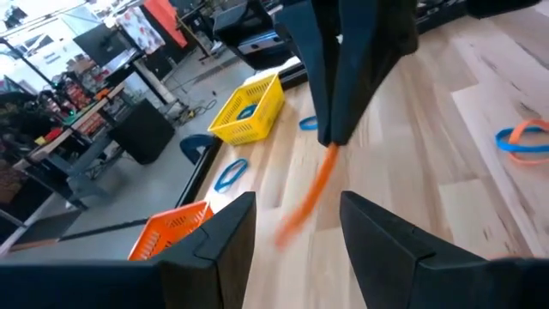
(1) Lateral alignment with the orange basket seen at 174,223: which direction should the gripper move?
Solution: Left.
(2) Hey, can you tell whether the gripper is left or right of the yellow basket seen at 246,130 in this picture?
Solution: Right.
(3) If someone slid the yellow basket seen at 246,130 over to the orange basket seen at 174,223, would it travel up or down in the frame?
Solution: Down.
